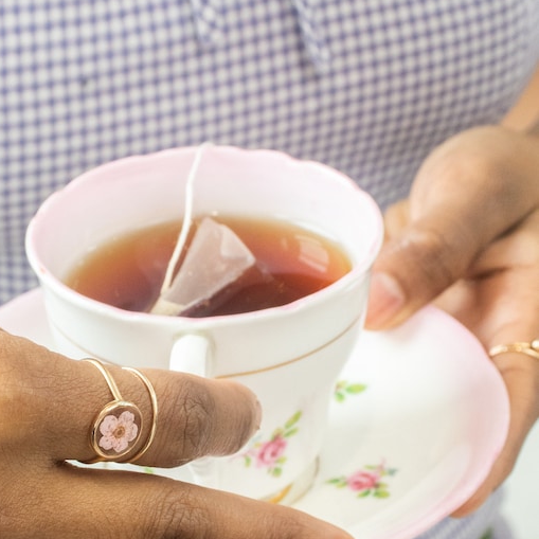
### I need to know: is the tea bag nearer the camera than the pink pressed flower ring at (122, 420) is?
no

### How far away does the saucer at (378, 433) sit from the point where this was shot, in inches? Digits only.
17.7

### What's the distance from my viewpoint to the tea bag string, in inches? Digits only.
17.1

